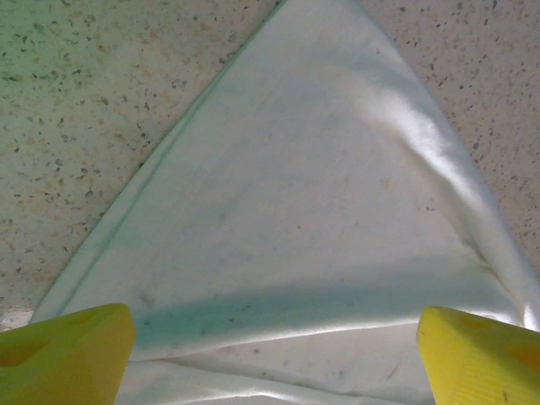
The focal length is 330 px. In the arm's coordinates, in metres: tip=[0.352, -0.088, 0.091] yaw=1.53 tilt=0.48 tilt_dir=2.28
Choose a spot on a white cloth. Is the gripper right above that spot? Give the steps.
White cloth: pixel (314, 207)
Going straight down, the gripper lands at: (220, 248)
Offset right in the image ≈ 0.051 m
Offset up in the image ≈ 0.018 m
Image right, in the arm's axes = (cos(yaw), sin(yaw)) = (cos(1.53), sin(1.53)) = (0.041, 0.999)
Image up, in the arm's axes = (-sin(yaw), cos(yaw)) = (-0.999, 0.041)
Move = offset right × image right + offset up × image up = 0.051 × (0.041, 0.999) + 0.018 × (-0.999, 0.041) = (-0.016, 0.052) m
New position = tip + move = (0.352, -0.088) + (-0.016, 0.052) = (0.336, -0.036) m
Distance to move = √((-0.016)² + 0.052²) = 0.054 m
Lined up (within 0.02 m)? 0.054 ≥ 0.02, so no
